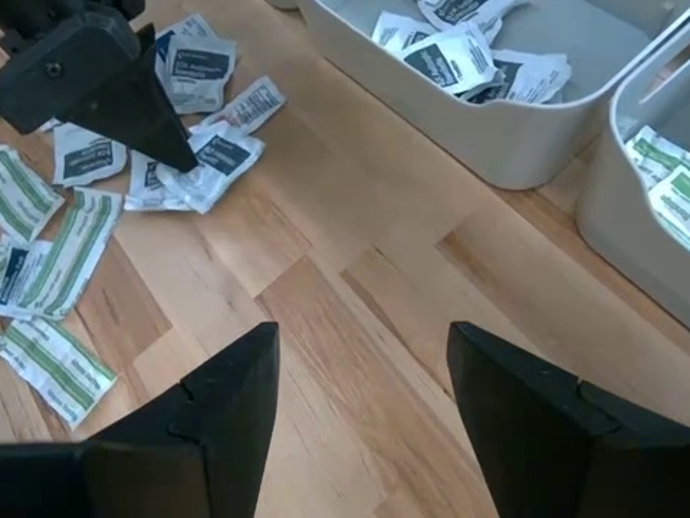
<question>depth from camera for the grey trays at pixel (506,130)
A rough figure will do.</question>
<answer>19 centimeters</answer>
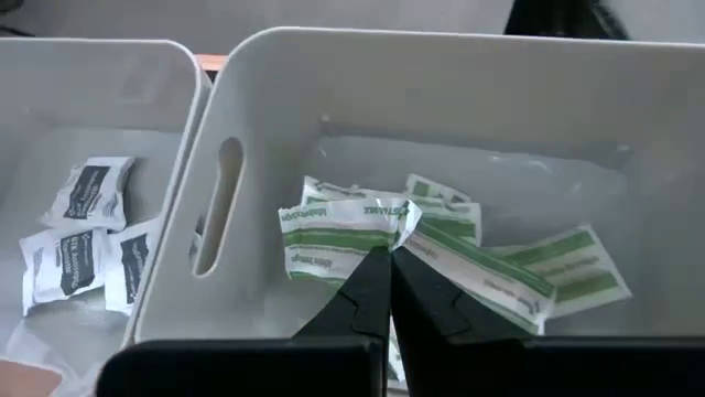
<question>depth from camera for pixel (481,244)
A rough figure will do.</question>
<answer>18 centimeters</answer>
